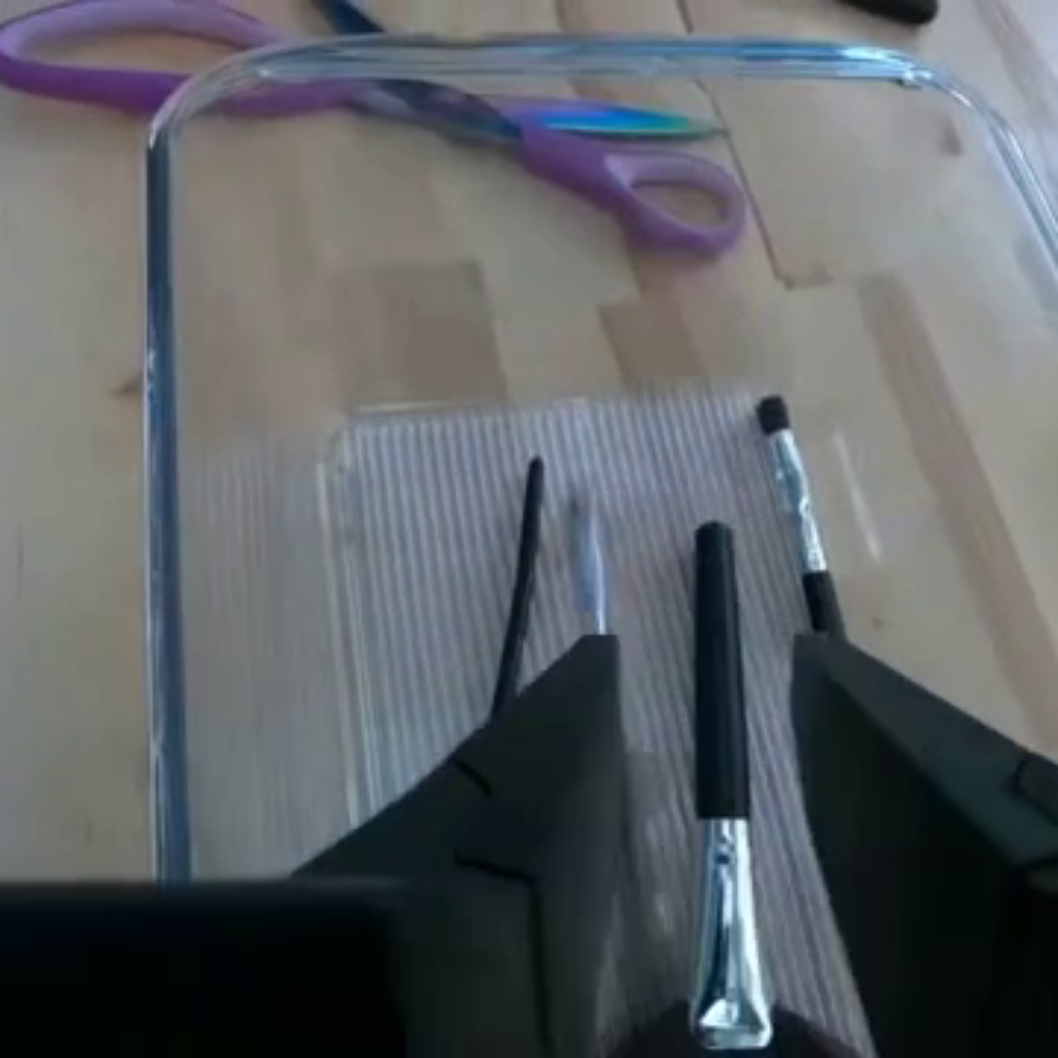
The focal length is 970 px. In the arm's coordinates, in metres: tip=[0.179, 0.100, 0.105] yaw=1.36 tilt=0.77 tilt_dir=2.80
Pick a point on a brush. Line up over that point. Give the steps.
Brush: pixel (715, 768)
Spot straight below the gripper: (617, 811)
Error right in the image ~ 0.022 m
Error up in the image ~ 0.009 m
Image right, in the arm's axes = (cos(yaw), sin(yaw)) = (cos(1.36), sin(1.36)) = (0.209, 0.978)
Image up, in the arm's axes = (-sin(yaw), cos(yaw)) = (-0.978, 0.209)
Move = error right * image right + error up * image up = 0.022 * (0.209, 0.978) + 0.009 * (-0.978, 0.209) = (-0.004, 0.023) m
Goal = tip + move = (0.179, 0.100) + (-0.004, 0.023) = (0.175, 0.123) m
Distance to move = sqrt((-0.004)**2 + 0.023**2) = 0.023 m
Lined up before the move (within 0.02 m)? 0.023 >= 0.02, so no
